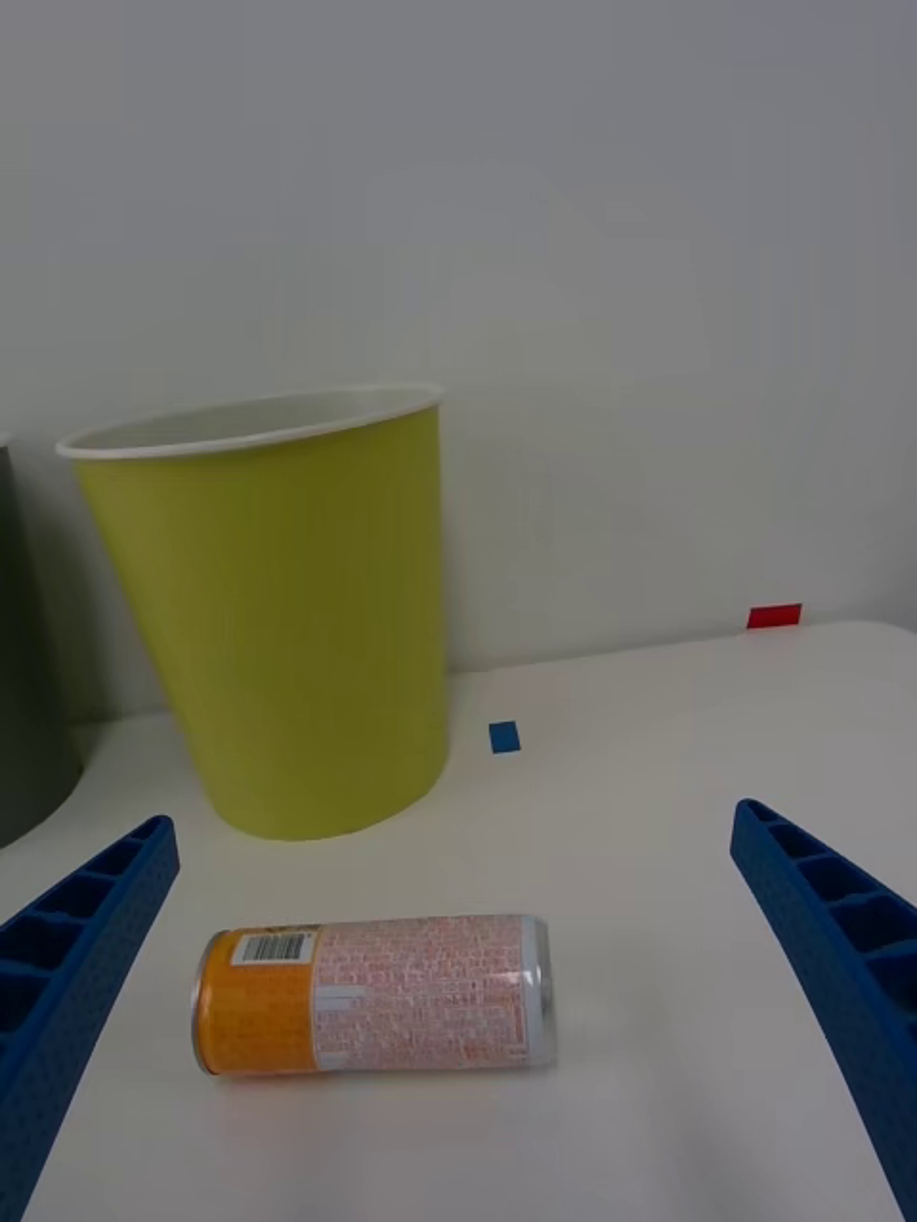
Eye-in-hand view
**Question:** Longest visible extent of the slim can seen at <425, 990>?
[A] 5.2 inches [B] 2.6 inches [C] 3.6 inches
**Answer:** A

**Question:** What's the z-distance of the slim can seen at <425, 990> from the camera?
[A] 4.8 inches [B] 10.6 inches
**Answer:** B

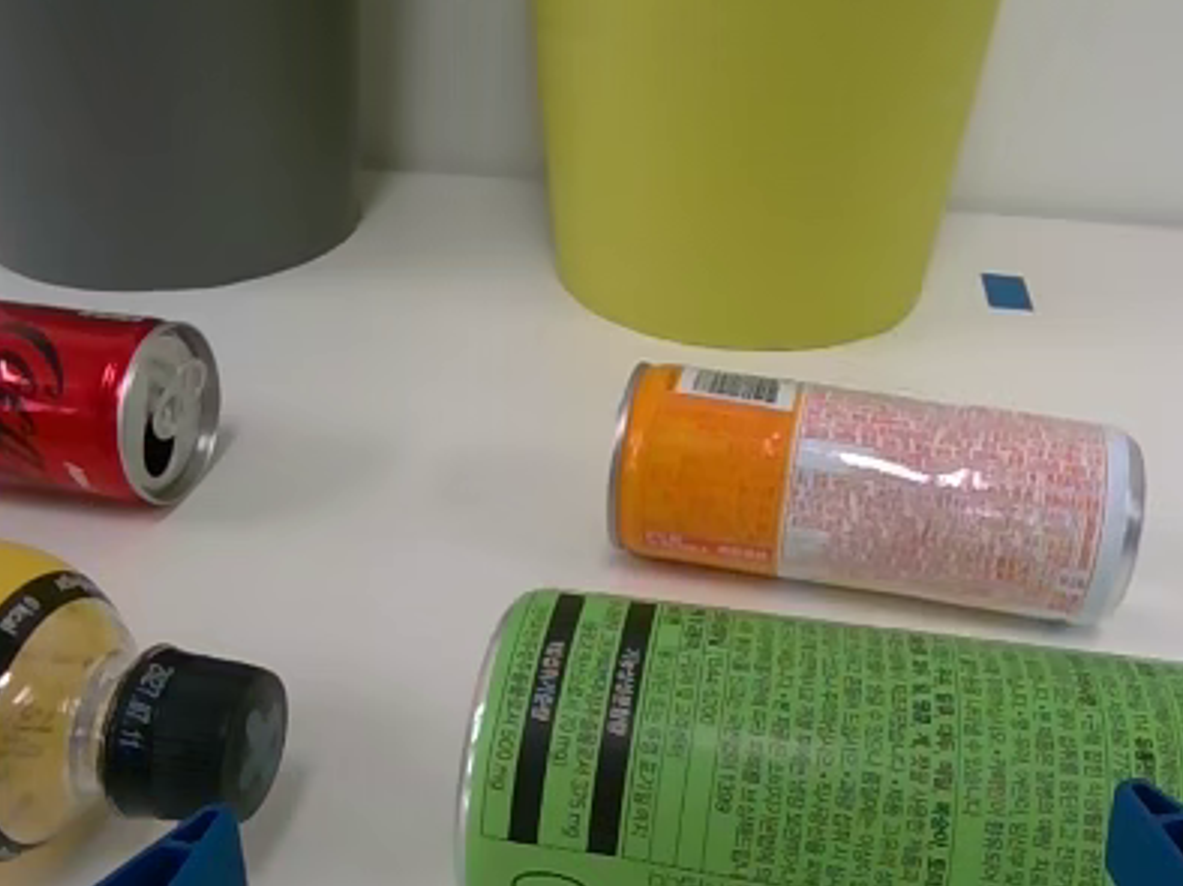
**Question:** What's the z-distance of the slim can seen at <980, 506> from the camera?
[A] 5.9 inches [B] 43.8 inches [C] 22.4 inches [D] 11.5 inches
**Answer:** D

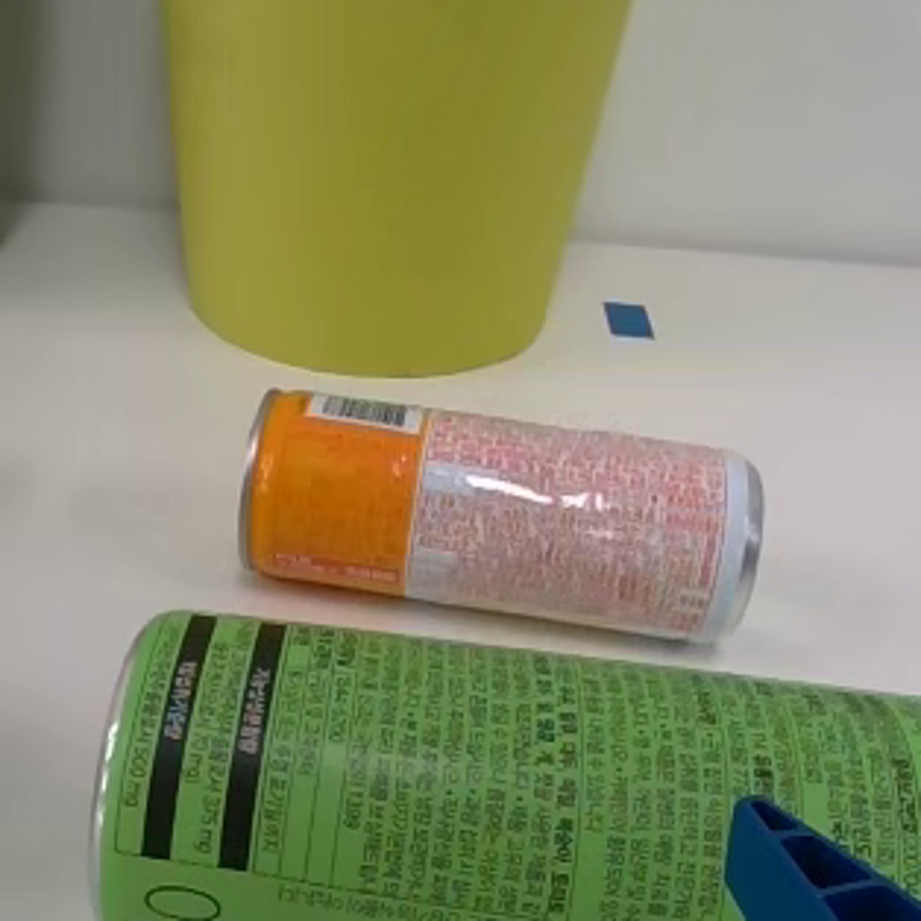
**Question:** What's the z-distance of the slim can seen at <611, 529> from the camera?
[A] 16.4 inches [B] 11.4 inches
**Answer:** B

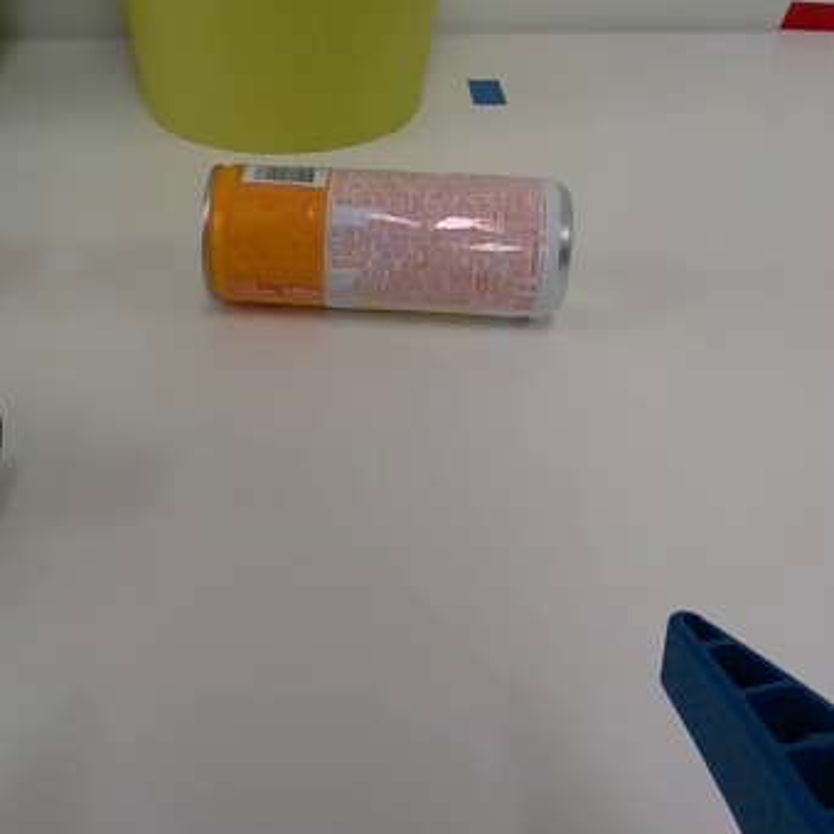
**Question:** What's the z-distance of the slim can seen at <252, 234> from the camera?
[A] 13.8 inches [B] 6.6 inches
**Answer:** A

